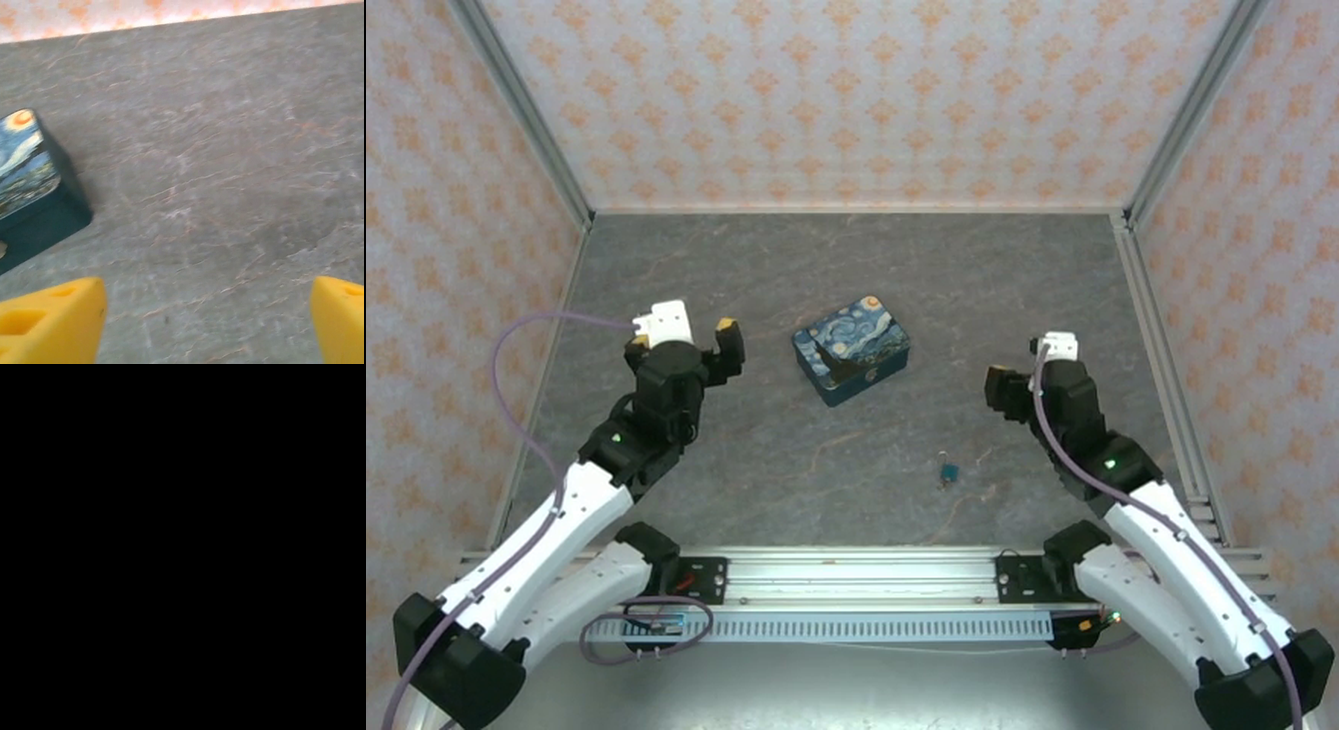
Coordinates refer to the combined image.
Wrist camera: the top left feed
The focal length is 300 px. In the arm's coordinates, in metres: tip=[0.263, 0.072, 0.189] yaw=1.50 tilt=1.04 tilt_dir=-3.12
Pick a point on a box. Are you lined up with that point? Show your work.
Box: at (7, 190)
Spot straight below the gripper: (241, 340)
Error right in the picture ≈ -0.194 m
Error up in the picture ≈ 0.113 m
Picture right, in the arm's axes = (cos(yaw), sin(yaw)) = (cos(1.50), sin(1.50)) = (0.071, 0.997)
Picture up, in the arm's axes = (-sin(yaw), cos(yaw)) = (-0.997, 0.071)
Move = error right × picture right + error up × picture up = -0.194 × (0.071, 0.997) + 0.113 × (-0.997, 0.071) = (-0.126, -0.185) m
New position = tip + move = (0.263, 0.072) + (-0.126, -0.185) = (0.137, -0.113) m
Distance to move = √((-0.126)² + (-0.185)²) = 0.224 m
Lined up (within 0.02 m)? 0.224 ≥ 0.02, so no
